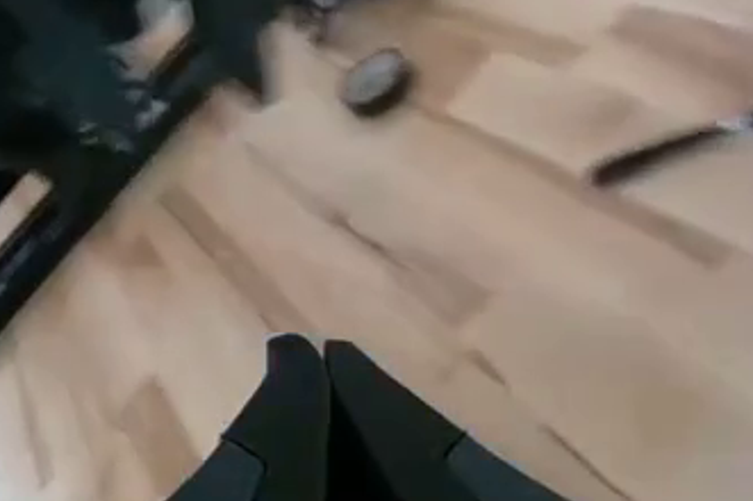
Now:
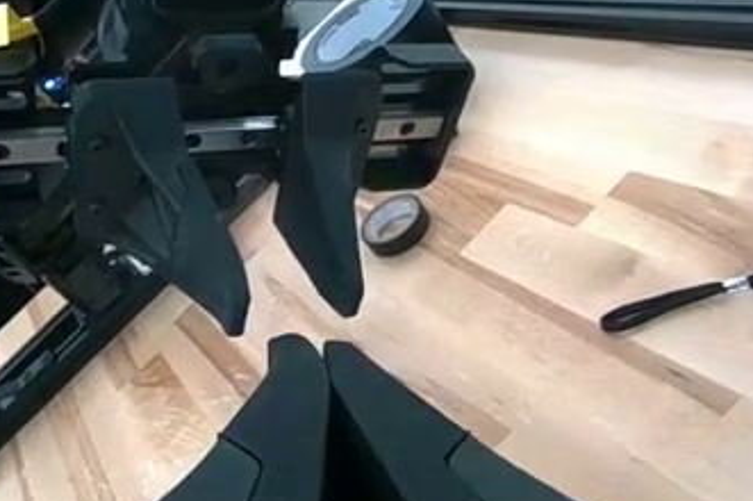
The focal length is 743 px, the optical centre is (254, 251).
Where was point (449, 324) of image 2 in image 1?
[431, 186]
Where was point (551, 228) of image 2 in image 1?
[539, 75]
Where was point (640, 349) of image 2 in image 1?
[629, 201]
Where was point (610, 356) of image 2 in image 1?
[598, 210]
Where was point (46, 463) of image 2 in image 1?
[39, 350]
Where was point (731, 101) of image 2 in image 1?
out of view
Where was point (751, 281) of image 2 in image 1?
out of view
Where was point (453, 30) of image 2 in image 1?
out of view
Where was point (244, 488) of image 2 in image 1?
on the gripper
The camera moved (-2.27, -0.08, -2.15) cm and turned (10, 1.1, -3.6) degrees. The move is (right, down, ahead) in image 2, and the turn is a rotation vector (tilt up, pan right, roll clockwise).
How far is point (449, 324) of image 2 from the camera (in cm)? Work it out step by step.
Same point in image 1: (431, 186)
Lens distortion: small
Corrected for the turn = (431, 186) rotated by (-10, -1.1, 3.6) degrees = (416, 327)
Parallax in x = 416 - 449 = -33 px
Pixels from centre = 416 - 254 = 162 px
Depth = (focal length × move right - pixels from centre × move ahead) / parallax = (743 × (-2.27) - 162 × (-2.15)) / (-33) = (-1686.61 - (-348.3)) / (-33) = -1338.31 / (-33) = 40.6 cm
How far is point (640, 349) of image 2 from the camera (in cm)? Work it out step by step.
Same point in image 1: (629, 201)
Lens distortion: small
Corrected for the turn = (629, 201) rotated by (-10, -1.1, 3.6) degrees = (612, 354)
Parallax in x = 612 - 640 = -28 px
Pixels from centre = 612 - 254 = 358 px
Depth = (focal length × move right - pixels from centre × move ahead) / parallax = (743 × (-2.27) - 358 × (-2.15)) / (-28) = (-1686.61 - (-769.7)) / (-28) = -916.91 / (-28) = 32.7 cm
